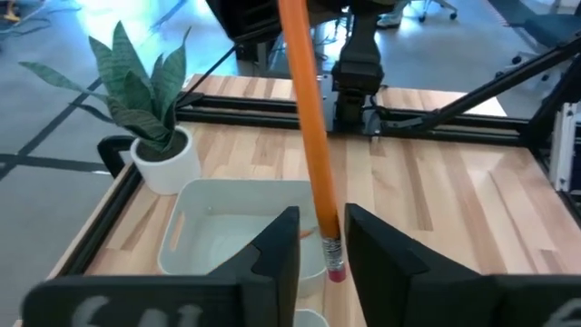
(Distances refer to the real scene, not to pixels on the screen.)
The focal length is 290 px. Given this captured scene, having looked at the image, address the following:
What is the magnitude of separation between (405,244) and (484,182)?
1.787 feet

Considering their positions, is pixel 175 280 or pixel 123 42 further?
pixel 123 42

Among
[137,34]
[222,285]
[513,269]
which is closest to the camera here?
[222,285]

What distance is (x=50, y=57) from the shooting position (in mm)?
2465

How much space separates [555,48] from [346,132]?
34.6cm

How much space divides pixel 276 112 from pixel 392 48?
240.1 centimetres

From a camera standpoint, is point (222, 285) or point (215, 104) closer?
point (222, 285)

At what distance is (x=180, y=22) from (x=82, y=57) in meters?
0.981

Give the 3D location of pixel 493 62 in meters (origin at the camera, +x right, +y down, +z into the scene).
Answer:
(1.711, -0.893, 2.492)

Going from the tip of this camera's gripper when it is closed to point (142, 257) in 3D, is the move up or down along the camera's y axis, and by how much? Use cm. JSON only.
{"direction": "down", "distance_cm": 11.0}

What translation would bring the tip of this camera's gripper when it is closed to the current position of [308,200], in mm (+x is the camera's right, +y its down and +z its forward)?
(11, 30, 321)

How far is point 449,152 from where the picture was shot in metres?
0.569

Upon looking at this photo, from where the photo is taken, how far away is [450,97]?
69.1cm

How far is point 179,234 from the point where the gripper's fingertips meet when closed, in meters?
0.327

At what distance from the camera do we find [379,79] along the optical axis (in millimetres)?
501

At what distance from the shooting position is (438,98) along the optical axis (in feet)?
2.252

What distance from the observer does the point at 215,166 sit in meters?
0.535

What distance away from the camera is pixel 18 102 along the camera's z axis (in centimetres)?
203.0

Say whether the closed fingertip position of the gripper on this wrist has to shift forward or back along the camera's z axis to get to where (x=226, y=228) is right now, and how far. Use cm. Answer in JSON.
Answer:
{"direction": "forward", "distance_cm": 33.5}

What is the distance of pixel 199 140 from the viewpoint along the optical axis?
58.2 cm

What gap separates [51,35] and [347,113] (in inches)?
134.17

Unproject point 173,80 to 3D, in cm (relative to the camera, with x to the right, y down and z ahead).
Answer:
(-16.5, -11.9, 40.4)

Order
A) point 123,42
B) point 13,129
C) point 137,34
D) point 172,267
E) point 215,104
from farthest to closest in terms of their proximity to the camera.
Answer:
point 137,34 > point 13,129 > point 215,104 > point 123,42 > point 172,267

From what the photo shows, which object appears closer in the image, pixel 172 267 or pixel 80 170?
pixel 172 267

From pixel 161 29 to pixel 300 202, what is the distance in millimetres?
3082

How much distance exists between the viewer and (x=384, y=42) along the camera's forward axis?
107.23 inches

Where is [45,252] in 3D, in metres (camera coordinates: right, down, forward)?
(-1.089, 0.376, 1.280)
